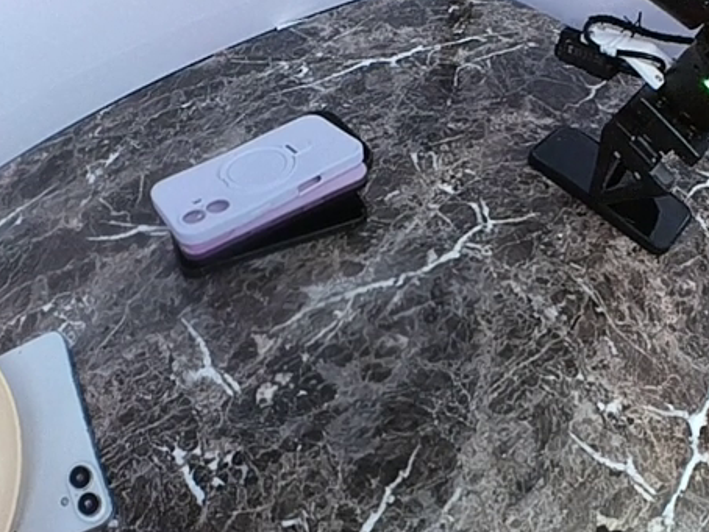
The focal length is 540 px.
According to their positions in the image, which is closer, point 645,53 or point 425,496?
point 425,496

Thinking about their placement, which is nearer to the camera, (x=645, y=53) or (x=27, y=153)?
(x=645, y=53)

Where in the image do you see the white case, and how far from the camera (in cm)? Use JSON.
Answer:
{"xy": [261, 169], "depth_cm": 37.7}

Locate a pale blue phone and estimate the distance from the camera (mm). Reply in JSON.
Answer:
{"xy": [53, 442], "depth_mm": 289}

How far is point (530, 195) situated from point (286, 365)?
24.6cm

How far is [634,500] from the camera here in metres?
0.275

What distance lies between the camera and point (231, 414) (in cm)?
31.4

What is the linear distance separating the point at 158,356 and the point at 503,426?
0.744 feet

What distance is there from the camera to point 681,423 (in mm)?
305

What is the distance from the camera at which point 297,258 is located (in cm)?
38.9

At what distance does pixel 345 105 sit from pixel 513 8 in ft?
1.126

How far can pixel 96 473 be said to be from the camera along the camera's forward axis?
0.278m

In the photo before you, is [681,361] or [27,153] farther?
[27,153]

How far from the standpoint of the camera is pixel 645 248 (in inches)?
15.64

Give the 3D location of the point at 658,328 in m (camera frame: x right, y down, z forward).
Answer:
(0.225, 0.045, 0.352)

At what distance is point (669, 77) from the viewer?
0.330 metres

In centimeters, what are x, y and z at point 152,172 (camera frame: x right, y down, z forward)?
(-17.8, -8.3, 44.7)

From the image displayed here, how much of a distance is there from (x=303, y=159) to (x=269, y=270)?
83mm

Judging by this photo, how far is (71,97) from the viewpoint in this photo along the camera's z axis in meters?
0.509
